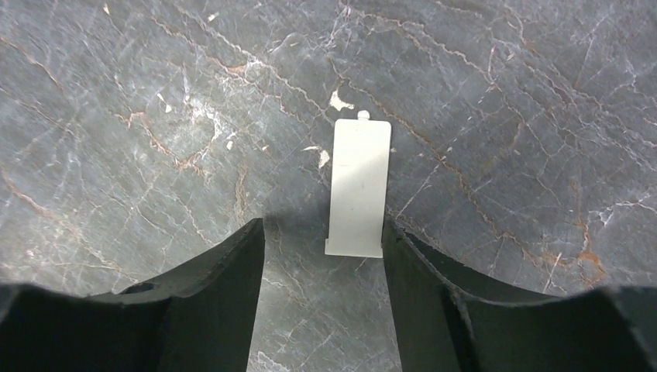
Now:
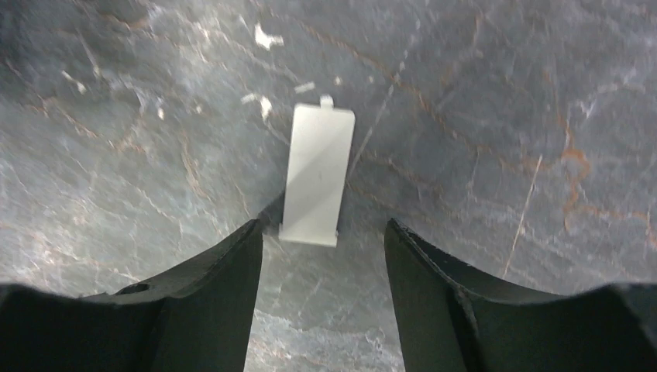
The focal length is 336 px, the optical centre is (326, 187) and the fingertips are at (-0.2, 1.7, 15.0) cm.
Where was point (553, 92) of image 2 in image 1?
[576, 198]
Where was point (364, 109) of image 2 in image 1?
[410, 179]
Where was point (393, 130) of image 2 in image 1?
[431, 202]
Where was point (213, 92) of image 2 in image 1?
[281, 137]
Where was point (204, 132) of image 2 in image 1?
[262, 169]
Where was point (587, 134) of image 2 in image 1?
[603, 241]
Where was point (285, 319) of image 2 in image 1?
[286, 368]
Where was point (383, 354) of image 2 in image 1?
out of view
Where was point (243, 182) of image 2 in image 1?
[285, 221]
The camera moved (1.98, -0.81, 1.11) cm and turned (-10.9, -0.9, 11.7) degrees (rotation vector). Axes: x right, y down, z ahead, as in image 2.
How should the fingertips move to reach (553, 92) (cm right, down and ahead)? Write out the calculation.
Match in image 1: (576, 198)
Lens distortion: small
Corrected for the turn = (576, 198) rotated by (10.9, 0.9, -11.7) degrees = (581, 80)
Shift in x = 581 - 553 = 28 px
Pixels from centre = 581 - 326 = 255 px
Depth = (focal length * move right - pixels from centre * move ahead) / shift = (336 * 1.98 - 255 * 1.11) / 28 = (665.28 - 283.05) / 28 = 382.23 / 28 = 13.7 cm
Right of the camera = (x - centre x) * depth / focal length = (553 - 326) * 13.7 / 336 = 9.3 cm
Down from the camera = (y - centre y) * depth / focal length = (92 - 187) * 13.7 / 336 = -3.9 cm
From the fingertips = (right, down, depth) - fingertips = (9.3, -3.9, 13.7) - (-0.2, 1.7, 15.0) = (9.5, -5.6, -1.3) cm
Would closing now pinch that exact spot? no
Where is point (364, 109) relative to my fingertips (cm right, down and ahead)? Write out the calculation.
Match in image 1: (410, 179)
Lens distortion: small
Corrected for the turn = (410, 179) rotated by (10.9, 0.9, -11.7) degrees = (408, 96)
Shift in x = 408 - 364 = 44 px
Pixels from centre = 408 - 326 = 82 px
Depth = (focal length * move right - pixels from centre * move ahead) / shift = (336 * 1.98 - 82 * 1.11) / 44 = (665.28 - 91.02) / 44 = 574.26 / 44 = 13.1 cm
Right of the camera = (x - centre x) * depth / focal length = (364 - 326) * 13.1 / 336 = 1.5 cm
Down from the camera = (y - centre y) * depth / focal length = (109 - 187) * 13.1 / 336 = -3.0 cm
From the fingertips = (right, down, depth) - fingertips = (1.5, -3.0, 13.1) - (-0.2, 1.7, 15.0) = (1.7, -4.7, -1.9) cm
Would closing now pinch that exact spot? no
